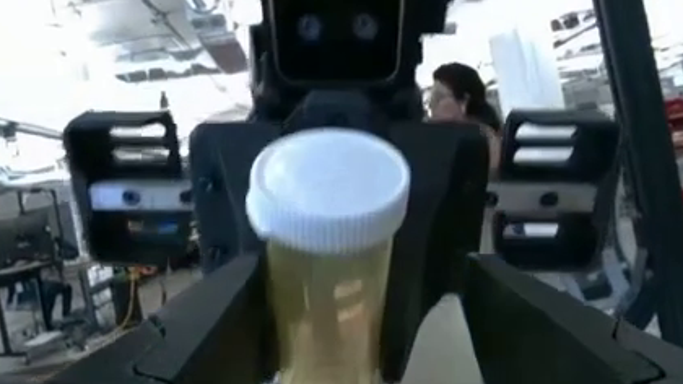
Does the claw lie to the left of the white cap at (326, 205) here?
1. Yes
2. No

2.

Compared with the white cap at (326, 205), is the bottle at (335, 280) down or up in the picture?
1. up
2. down

2.

